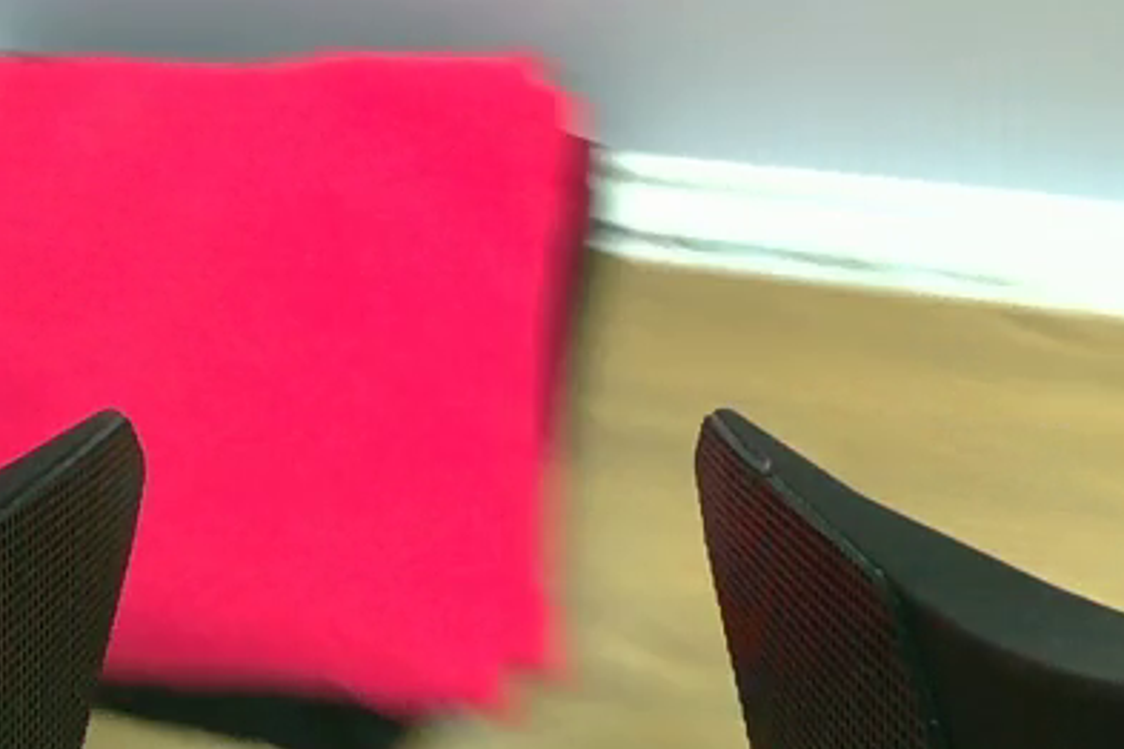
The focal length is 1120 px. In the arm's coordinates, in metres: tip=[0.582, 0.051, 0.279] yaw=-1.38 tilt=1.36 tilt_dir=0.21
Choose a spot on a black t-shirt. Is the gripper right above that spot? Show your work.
Black t-shirt: at (281, 721)
Spot straight below the gripper: (482, 664)
Offset right in the image ≈ -0.069 m
Offset up in the image ≈ -0.010 m
Image right, in the arm's axes = (cos(yaw), sin(yaw)) = (cos(-1.38), sin(-1.38)) = (0.190, -0.982)
Image up, in the arm's axes = (-sin(yaw), cos(yaw)) = (0.982, 0.190)
Move = offset right × image right + offset up × image up = -0.069 × (0.190, -0.982) + (-0.010) × (0.982, 0.190) = (-0.023, 0.066) m
New position = tip + move = (0.582, 0.051) + (-0.023, 0.066) = (0.559, 0.117) m
Length of the move = √((-0.023)² + 0.066²) = 0.070 m
Lined up (within 0.02 m)? 0.070 ≥ 0.02, so no
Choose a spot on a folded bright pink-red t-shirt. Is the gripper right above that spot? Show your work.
Folded bright pink-red t-shirt: at (253, 344)
Spot straight below the gripper: (482, 664)
Offset right in the image ≈ -0.073 m
Offset up in the image ≈ 0.100 m
Image right, in the arm's axes = (cos(yaw), sin(yaw)) = (cos(-1.38), sin(-1.38)) = (0.190, -0.982)
Image up, in the arm's axes = (-sin(yaw), cos(yaw)) = (0.982, 0.190)
Move = offset right × image right + offset up × image up = -0.073 × (0.190, -0.982) + 0.100 × (0.982, 0.190) = (0.084, 0.091) m
New position = tip + move = (0.582, 0.051) + (0.084, 0.091) = (0.666, 0.142) m
Length of the move = √(0.084² + 0.091²) = 0.124 m
Lined up (within 0.02 m)? 0.124 ≥ 0.02, so no
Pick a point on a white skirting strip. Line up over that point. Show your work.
White skirting strip: at (965, 244)
Spot straight below the gripper: (482, 664)
Offset right in the image ≈ 0.188 m
Offset up in the image ≈ 0.164 m
Image right, in the arm's axes = (cos(yaw), sin(yaw)) = (cos(-1.38), sin(-1.38)) = (0.190, -0.982)
Image up, in the arm's axes = (-sin(yaw), cos(yaw)) = (0.982, 0.190)
Move = offset right × image right + offset up × image up = 0.188 × (0.190, -0.982) + 0.164 × (0.982, 0.190) = (0.197, -0.153) m
New position = tip + move = (0.582, 0.051) + (0.197, -0.153) = (0.779, -0.102) m
Length of the move = √(0.197² + (-0.153)²) = 0.249 m
Already lined up (within 0.02 m)? 0.249 ≥ 0.02, so no
